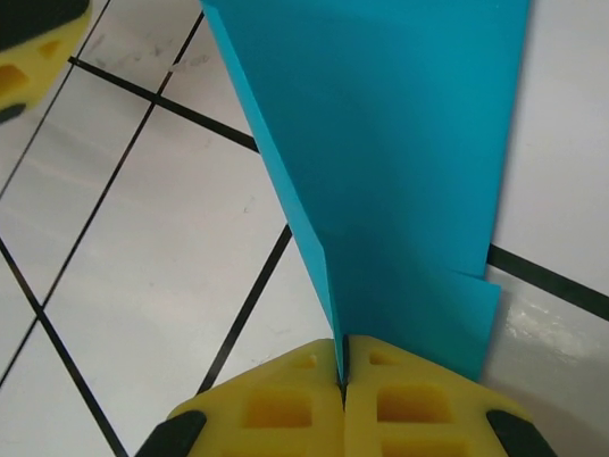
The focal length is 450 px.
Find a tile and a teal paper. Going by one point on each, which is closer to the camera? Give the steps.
Tile: at (184, 232), depth ≈ 14.9 cm
Teal paper: at (372, 46), depth ≈ 12.3 cm
Comparison: 12.3 < 14.9
Answer: teal paper
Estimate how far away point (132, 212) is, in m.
0.17
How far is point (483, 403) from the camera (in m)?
0.06
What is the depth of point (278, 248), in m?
0.12
